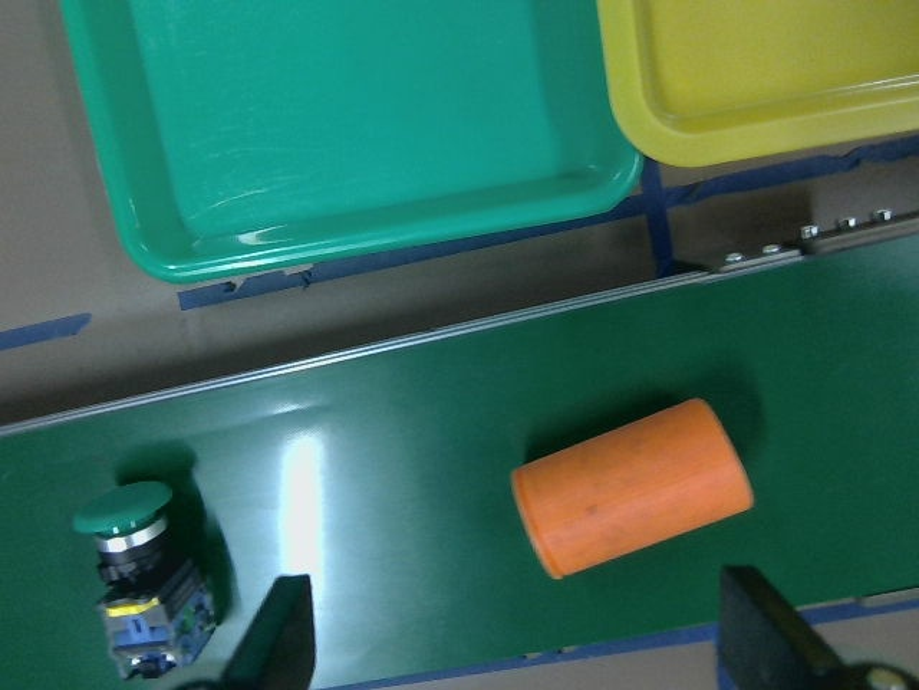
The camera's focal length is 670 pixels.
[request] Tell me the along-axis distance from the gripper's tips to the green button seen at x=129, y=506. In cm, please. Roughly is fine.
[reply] 12
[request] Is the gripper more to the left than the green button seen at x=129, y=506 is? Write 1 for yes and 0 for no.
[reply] 0
